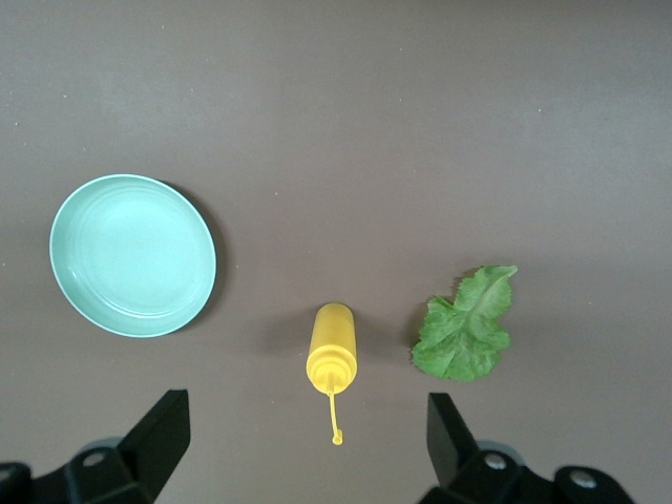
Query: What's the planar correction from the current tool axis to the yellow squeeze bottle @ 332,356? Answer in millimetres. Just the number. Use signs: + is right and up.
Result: (7, -38)
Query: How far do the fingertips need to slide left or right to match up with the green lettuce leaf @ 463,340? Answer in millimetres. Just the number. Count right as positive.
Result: 170
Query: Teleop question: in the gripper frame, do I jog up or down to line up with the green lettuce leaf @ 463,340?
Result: down
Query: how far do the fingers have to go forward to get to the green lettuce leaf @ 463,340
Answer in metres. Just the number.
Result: 0.332
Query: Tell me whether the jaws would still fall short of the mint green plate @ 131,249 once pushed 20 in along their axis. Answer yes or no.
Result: No
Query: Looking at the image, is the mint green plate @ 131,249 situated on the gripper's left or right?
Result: left
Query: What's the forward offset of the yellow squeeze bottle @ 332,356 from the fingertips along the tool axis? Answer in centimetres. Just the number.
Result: 14.9
